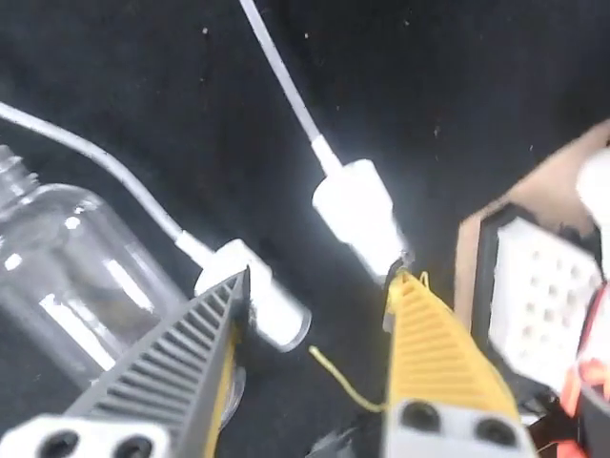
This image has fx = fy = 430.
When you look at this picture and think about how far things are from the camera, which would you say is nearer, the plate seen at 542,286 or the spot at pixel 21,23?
spot at pixel 21,23

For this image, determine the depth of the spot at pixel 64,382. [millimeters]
188

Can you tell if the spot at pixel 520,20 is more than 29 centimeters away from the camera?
Nope.

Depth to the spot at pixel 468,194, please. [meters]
0.173

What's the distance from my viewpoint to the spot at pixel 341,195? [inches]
6.2

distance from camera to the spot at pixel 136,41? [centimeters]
15.1

